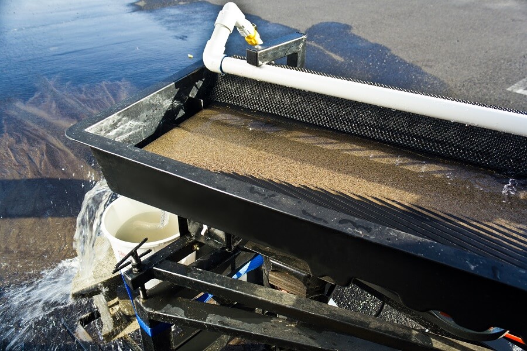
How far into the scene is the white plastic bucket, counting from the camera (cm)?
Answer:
Approximately 214 cm.
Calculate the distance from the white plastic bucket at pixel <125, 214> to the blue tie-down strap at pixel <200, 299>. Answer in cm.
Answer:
Approximately 49 cm.
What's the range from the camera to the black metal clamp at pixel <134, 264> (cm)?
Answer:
Approximately 157 cm.
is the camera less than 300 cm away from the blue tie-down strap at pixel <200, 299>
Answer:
Yes.
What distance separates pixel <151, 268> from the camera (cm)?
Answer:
Approximately 161 cm.
